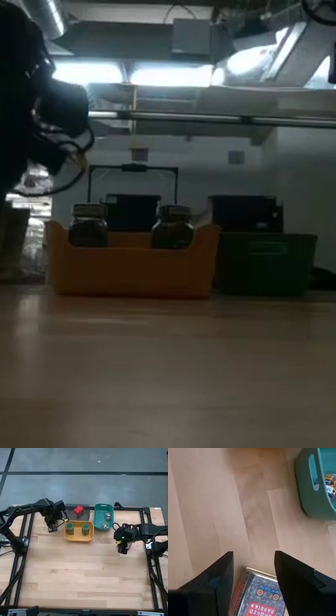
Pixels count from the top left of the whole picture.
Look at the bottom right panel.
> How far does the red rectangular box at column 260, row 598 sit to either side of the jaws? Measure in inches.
0.6 inches to the right
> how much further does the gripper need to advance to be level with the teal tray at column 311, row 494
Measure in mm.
122 millimetres
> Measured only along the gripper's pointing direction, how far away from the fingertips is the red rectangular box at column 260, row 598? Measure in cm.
5.3 centimetres
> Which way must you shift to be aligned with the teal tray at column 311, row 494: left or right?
right
